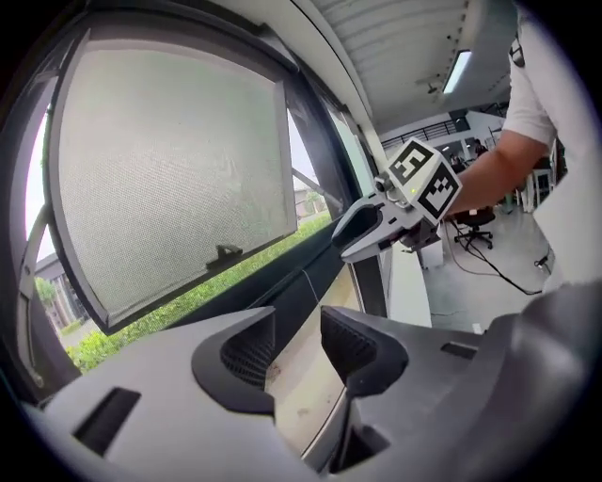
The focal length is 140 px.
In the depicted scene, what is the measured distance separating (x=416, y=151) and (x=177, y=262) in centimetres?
55.2

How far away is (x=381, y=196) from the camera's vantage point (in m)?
0.195

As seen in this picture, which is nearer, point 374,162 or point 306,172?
point 306,172

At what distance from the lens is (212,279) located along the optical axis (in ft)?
1.278

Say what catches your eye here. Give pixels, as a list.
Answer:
- cord (313,289)

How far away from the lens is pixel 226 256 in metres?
0.436

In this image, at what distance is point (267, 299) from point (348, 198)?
0.501m

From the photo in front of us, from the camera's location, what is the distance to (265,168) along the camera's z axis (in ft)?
1.827

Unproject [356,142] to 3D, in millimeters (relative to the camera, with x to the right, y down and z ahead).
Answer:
(839, -1413, 1751)

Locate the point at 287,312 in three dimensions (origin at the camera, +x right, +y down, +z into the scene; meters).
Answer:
(-0.017, 0.106, 0.195)

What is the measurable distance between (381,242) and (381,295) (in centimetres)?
59.5

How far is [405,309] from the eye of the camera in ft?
2.495

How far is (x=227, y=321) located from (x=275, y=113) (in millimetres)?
804

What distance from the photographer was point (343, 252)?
209mm

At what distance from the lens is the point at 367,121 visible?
7.486 ft

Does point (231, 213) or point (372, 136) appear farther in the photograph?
point (372, 136)

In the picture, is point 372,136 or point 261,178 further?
point 372,136

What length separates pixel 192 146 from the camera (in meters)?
0.310
